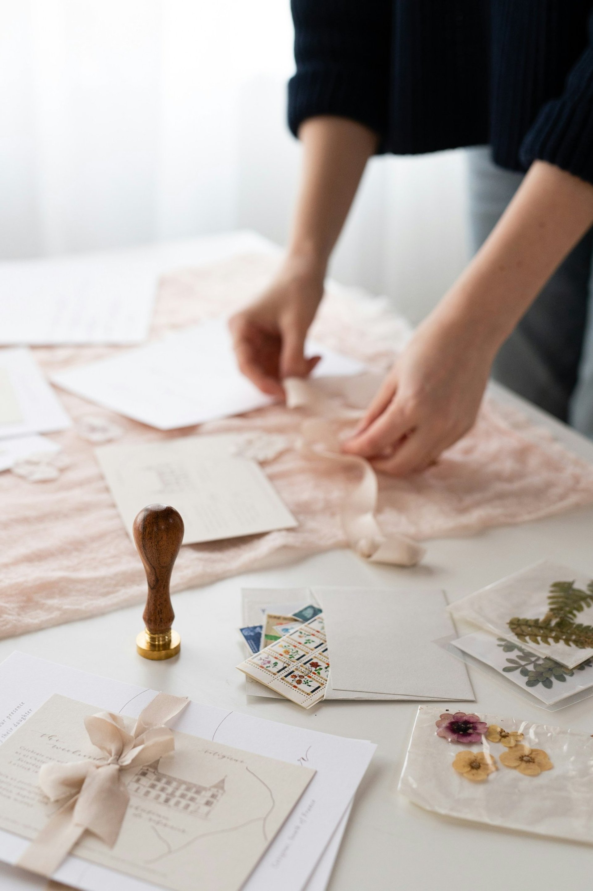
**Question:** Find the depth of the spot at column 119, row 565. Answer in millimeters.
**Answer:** 781 millimeters.

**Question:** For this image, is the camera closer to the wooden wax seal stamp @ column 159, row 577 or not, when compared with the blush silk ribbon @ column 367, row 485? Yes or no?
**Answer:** Yes.

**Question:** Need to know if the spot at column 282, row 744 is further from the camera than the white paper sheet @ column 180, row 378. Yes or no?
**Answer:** No.

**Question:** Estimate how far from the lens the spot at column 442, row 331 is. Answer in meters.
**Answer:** 0.88 meters.

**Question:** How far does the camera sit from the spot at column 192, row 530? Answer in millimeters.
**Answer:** 812 millimeters.

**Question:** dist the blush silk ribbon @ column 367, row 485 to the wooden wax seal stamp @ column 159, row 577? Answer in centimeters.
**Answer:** 22 centimeters.

